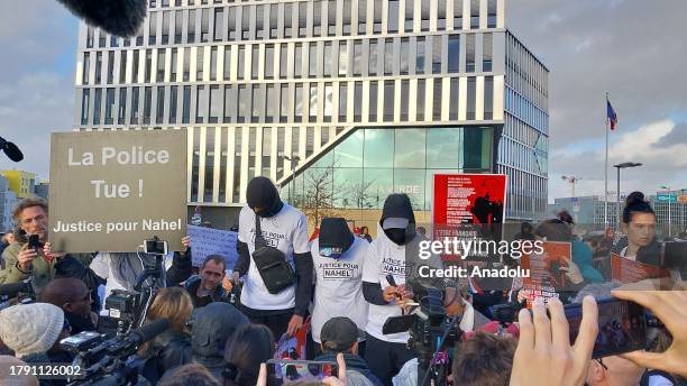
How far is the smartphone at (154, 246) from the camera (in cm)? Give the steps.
Opposite edges: (143, 245), (167, 245)
Real size across the line of sight ≈ 14.5 cm
Size in the image = 167 - 143 = 24 px
Focal length ≈ 580 px
Distance from the camera = focal length * real size / size in the image = 580 * 14.5 / 24 = 350.4 cm
